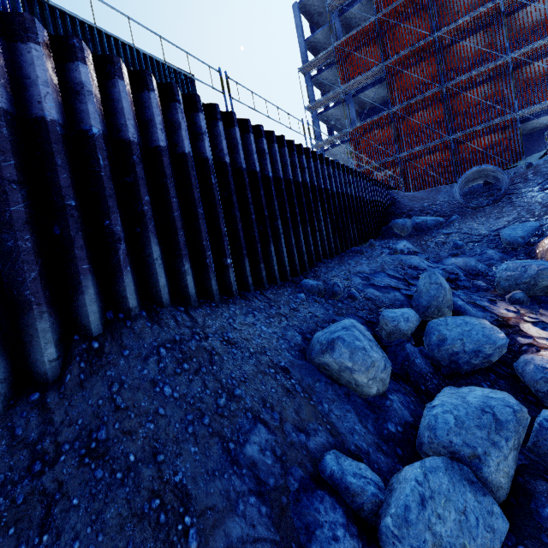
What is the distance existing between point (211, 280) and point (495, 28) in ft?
93.4

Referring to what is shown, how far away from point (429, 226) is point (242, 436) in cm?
1397

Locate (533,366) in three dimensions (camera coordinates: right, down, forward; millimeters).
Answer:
(4287, 1524, 4535)

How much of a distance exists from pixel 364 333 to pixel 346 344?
70cm

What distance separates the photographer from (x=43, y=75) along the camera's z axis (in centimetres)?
331

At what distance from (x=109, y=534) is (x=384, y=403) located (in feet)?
11.2

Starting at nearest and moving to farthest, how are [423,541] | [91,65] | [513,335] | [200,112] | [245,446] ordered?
[423,541], [245,446], [91,65], [200,112], [513,335]

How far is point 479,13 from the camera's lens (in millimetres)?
20266

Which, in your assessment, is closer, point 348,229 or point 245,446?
point 245,446

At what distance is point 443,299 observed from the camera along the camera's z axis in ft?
20.2

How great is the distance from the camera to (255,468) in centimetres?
290

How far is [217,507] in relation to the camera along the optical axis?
2.58m

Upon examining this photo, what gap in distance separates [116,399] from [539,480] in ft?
16.0

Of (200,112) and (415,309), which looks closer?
(200,112)

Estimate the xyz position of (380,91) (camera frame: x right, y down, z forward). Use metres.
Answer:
(10.75, -18.44, 27.64)

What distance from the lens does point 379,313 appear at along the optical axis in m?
6.38

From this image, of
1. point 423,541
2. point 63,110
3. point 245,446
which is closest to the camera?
point 423,541

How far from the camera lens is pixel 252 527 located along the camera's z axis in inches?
99.8

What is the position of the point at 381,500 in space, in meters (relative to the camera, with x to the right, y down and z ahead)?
(1.09, 2.30, 2.79)

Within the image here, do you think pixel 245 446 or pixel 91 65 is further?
pixel 91 65

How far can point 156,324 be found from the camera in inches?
153

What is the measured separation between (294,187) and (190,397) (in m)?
6.17

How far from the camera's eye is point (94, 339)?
3.39 metres
